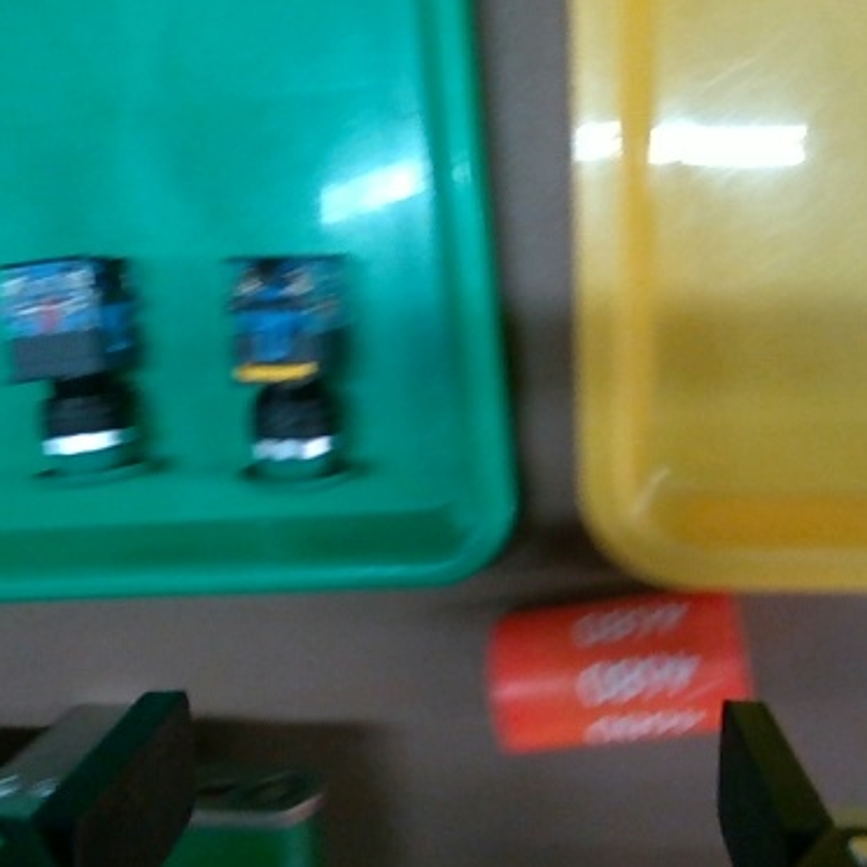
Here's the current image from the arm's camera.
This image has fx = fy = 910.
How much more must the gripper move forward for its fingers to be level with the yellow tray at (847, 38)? Moving straight along its axis, the tool tip reaches the level of the yellow tray at (847, 38) after 0.136m.
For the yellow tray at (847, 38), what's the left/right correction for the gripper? Measured sideways from the fingers, the position of the yellow tray at (847, 38) is 0.114m to the right.
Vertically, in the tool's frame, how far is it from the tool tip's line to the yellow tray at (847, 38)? In the tool frame, the up-or-down offset from the tool line to the yellow tray at (847, 38) is 0.156m up.
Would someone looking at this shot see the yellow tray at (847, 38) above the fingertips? Yes.
